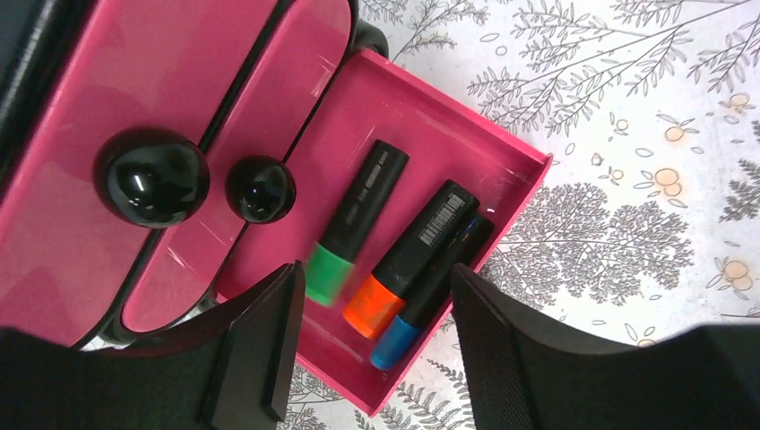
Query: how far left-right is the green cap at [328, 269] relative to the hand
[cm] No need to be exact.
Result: 3 centimetres to the left.
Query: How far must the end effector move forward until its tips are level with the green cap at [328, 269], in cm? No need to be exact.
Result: 5 centimetres.
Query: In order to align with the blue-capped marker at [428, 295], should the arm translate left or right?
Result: Right.
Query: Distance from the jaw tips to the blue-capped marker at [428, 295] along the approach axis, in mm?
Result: 24 millimetres.
